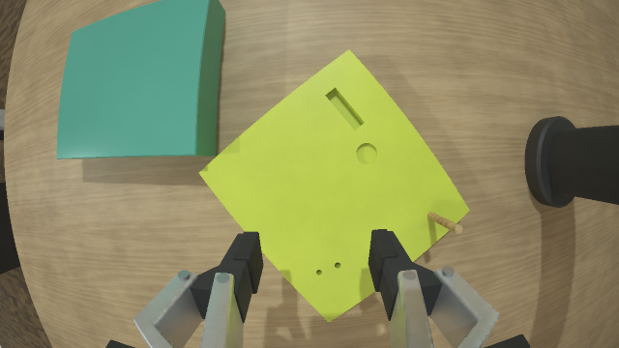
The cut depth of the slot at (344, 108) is 0.3 in.
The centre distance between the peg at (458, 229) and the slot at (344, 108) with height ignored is 3.9 in.
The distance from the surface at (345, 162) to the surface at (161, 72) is 5.7 in.
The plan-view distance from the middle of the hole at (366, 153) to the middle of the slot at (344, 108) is 1.3 in.
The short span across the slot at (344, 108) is 0.4 in.
